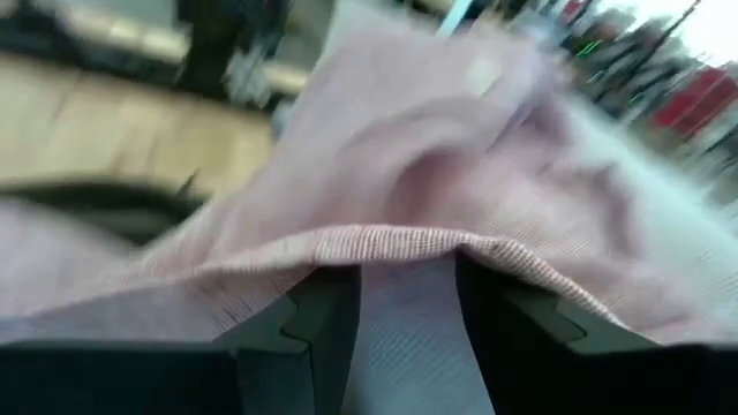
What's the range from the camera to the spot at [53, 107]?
approximately 382 millimetres
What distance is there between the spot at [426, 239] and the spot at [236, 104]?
approximately 513 millimetres
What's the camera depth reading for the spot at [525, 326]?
approximately 68 millimetres
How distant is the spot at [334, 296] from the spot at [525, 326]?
approximately 36 millimetres
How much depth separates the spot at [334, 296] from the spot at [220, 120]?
approximately 419 millimetres
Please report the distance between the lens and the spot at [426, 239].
approximately 83 millimetres
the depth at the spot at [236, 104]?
approximately 529 millimetres
